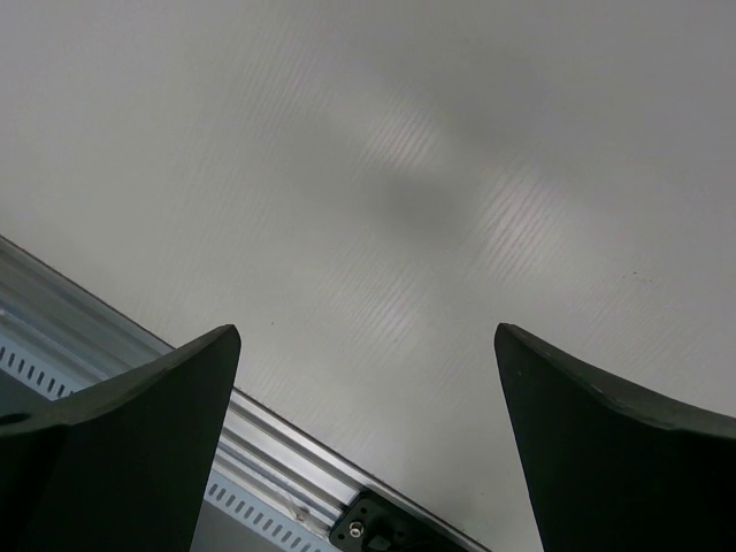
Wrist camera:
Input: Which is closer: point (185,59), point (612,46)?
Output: Point (612,46)
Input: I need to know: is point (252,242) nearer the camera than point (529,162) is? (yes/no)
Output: No
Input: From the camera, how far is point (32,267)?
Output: 15.5 inches
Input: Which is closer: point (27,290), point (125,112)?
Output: Point (125,112)
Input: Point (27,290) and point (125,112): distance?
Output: 7.6 inches
